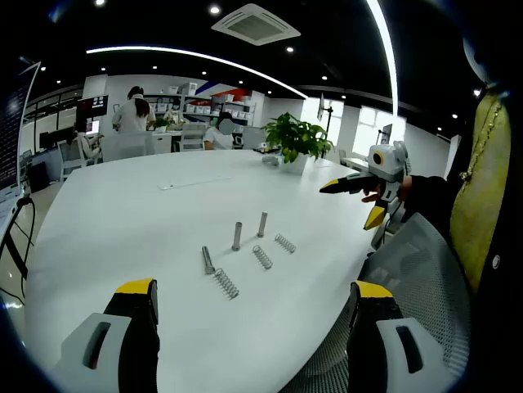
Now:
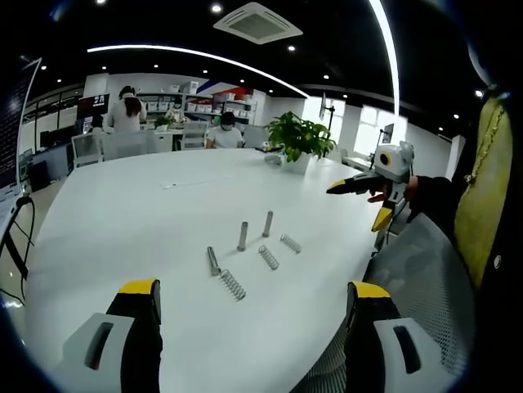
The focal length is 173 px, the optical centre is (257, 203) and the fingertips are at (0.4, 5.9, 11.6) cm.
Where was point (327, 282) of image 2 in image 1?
[321, 282]
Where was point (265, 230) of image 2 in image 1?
[260, 230]
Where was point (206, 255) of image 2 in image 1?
[200, 255]
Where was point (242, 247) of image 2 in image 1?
[236, 247]
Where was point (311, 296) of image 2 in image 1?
[305, 295]
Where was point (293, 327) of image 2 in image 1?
[286, 325]
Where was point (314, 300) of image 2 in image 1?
[307, 300]
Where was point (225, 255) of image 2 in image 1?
[219, 255]
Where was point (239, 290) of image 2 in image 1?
[232, 288]
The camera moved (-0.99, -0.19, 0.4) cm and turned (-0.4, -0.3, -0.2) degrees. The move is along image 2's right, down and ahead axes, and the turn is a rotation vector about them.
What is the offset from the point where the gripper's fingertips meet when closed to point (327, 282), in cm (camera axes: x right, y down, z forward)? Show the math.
In image 1: (321, 282)
Lens distortion: too large to triangulate
Estimated depth ≈ 27.0 cm
Right of the camera ≈ 12.5 cm
Down from the camera ≈ 14.1 cm
Offset = (right, down, depth) - fingertips = (12.5, 14.1, 27.0) - (0.4, 5.9, 11.6) = (12.1, 8.2, 15.4) cm
Between the fingers? no
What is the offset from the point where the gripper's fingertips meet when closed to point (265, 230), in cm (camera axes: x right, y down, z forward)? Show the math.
In image 1: (260, 230)
Lens distortion: small
Corrected for the turn = (260, 230) rotated by (0.4, 0.3, 0.2) degrees = (261, 229)
Parallax in x = 261 - 265 = -4 px, too small to triangulate
Estimated depth ≈ 36.6 cm
Right of the camera = (x - centre x) × depth / focal length = (265 - 257) × 36.6 / 173 = 1.7 cm
Down from the camera = (y - centre y) × depth / focal length = (230 - 203) × 36.6 / 173 = 5.7 cm
Offset = (right, down, depth) - fingertips = (1.7, 5.7, 36.6) - (0.4, 5.9, 11.6) = (1.3, -0.2, 25.0) cm
Between the fingers? no
